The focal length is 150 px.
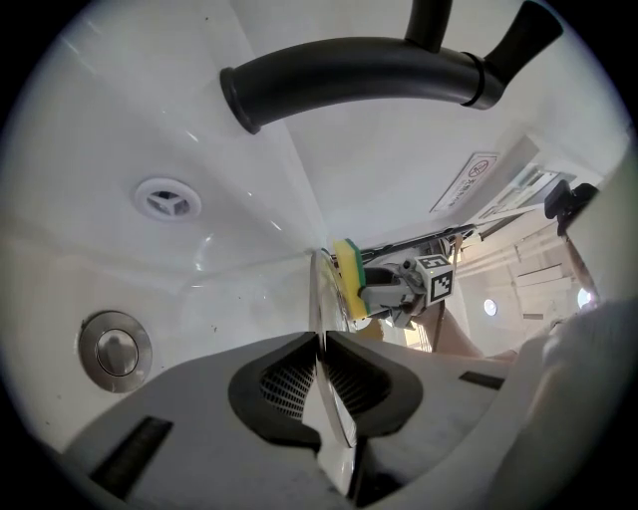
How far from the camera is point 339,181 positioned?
242 millimetres

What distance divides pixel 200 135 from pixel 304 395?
0.542 feet

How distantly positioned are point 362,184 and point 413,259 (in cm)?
18.3

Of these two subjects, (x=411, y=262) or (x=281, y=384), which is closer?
(x=281, y=384)

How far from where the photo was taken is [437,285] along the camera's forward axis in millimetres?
225

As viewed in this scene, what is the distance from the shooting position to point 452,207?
0.424 metres

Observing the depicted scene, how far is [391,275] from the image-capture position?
30.5 centimetres

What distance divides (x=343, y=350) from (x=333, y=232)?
36.9 centimetres

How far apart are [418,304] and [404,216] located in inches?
11.81

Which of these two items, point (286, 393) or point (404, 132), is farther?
point (404, 132)

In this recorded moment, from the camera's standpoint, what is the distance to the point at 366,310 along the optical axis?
0.254m

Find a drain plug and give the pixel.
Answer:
(118,349)

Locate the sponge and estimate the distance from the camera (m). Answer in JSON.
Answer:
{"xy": [348, 279], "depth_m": 0.238}

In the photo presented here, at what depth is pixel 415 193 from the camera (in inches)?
12.69

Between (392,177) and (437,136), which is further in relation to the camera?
(392,177)

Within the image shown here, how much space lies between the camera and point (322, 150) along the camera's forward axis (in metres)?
0.177

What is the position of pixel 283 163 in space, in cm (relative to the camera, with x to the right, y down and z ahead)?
(-3.5, -8.8, 12.8)

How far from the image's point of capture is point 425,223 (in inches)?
19.80

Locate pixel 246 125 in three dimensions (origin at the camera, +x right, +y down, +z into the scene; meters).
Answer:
(-0.040, -0.071, 0.061)
